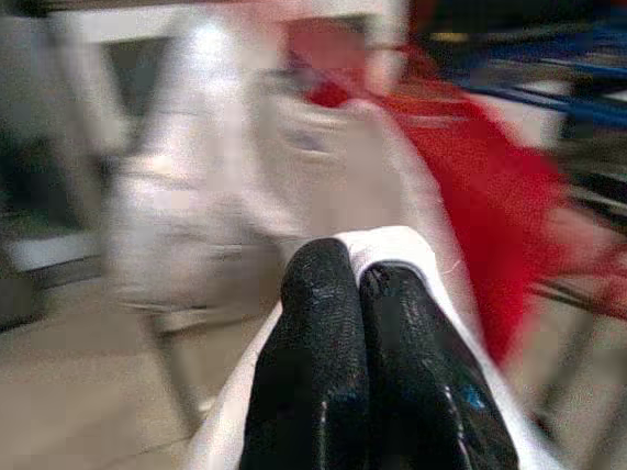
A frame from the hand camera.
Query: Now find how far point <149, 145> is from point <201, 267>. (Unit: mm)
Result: 120
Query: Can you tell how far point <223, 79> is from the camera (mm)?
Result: 399
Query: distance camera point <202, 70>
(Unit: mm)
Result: 396
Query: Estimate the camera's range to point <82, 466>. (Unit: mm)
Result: 921
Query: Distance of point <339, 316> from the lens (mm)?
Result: 66
